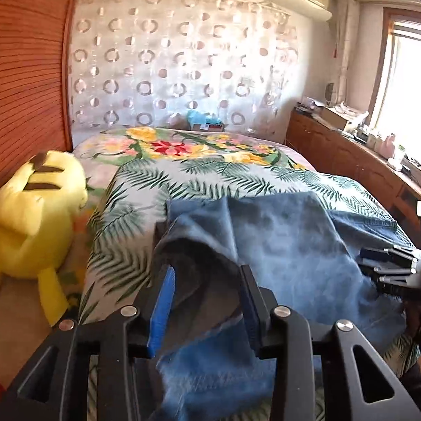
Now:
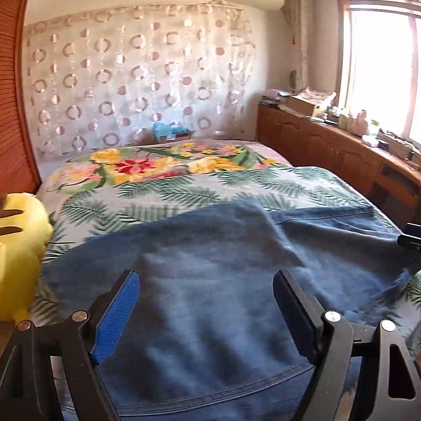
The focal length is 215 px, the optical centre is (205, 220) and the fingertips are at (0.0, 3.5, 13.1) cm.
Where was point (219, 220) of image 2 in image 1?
[290, 208]
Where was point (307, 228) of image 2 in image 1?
[349, 228]
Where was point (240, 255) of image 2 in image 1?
[305, 239]
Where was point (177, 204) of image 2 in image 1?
[239, 187]
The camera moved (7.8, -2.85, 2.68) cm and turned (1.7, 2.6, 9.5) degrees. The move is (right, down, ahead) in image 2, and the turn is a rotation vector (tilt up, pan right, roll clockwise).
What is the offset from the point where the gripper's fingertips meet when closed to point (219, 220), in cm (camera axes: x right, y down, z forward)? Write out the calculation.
Same point in image 1: (290, 208)
Lens distortion: too large to triangulate
Estimated depth ≈ 24.2 cm
Right of the camera = (x − centre x) × depth / focal length = (219 − 205) × 24.2 / 215 = 1.6 cm
Down from the camera = (y − centre y) × depth / focal length = (220 − 220) × 24.2 / 215 = 0.0 cm
From the fingertips = (right, down, depth) − fingertips = (1.6, 0.0, 24.2) − (0.0, 3.5, 13.1) = (1.6, -3.5, 11.1) cm
If I closed now, would that point be between the fingertips? no
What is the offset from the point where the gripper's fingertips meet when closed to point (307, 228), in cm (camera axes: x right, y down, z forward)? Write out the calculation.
Same point in image 1: (349, 228)
Lens distortion: too large to triangulate
Estimated depth ≈ 28.0 cm
Right of the camera ≈ 14.4 cm
Down from the camera ≈ 1.2 cm
From the fingertips = (right, down, depth) − fingertips = (14.4, 1.2, 28.0) − (0.0, 3.5, 13.1) = (14.4, -2.3, 14.9) cm
If I closed now, would that point be between the fingertips? no
